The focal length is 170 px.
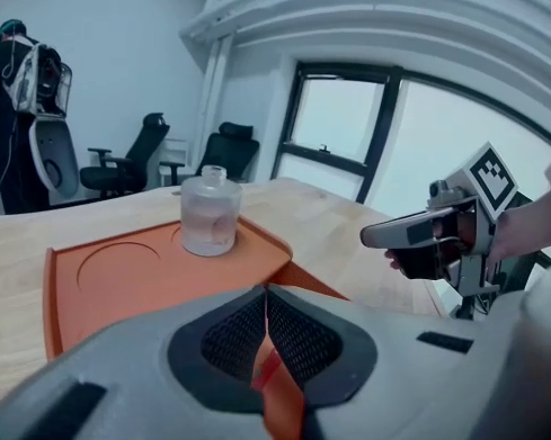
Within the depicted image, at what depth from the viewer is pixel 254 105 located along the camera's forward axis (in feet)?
4.577

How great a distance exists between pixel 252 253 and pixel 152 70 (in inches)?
82.73

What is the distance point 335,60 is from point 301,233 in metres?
1.637

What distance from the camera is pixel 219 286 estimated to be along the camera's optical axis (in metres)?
0.145

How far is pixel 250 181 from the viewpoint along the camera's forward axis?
1.610 meters

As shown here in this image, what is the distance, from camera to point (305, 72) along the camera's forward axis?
128.0 centimetres

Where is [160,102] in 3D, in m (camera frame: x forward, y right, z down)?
(1.300, -1.193, -1.215)

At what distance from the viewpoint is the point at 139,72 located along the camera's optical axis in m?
0.970

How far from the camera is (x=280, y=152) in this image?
1655 millimetres

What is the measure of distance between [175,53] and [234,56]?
26.04 inches

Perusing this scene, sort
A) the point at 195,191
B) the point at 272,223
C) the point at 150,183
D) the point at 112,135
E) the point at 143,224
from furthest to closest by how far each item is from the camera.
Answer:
the point at 150,183 → the point at 112,135 → the point at 272,223 → the point at 143,224 → the point at 195,191

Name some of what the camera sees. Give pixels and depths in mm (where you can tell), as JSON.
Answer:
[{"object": "box", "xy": [120, 274], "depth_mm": 115}, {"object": "standing person", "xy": [2, 77]}]

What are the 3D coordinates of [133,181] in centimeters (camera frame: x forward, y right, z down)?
(118.2, -124.4, -31.4)

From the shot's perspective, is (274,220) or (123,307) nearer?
(123,307)

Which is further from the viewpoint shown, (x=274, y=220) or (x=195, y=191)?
(x=274, y=220)

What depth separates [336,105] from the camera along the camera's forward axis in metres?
1.294

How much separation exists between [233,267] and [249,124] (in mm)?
1641

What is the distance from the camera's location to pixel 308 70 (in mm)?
1263
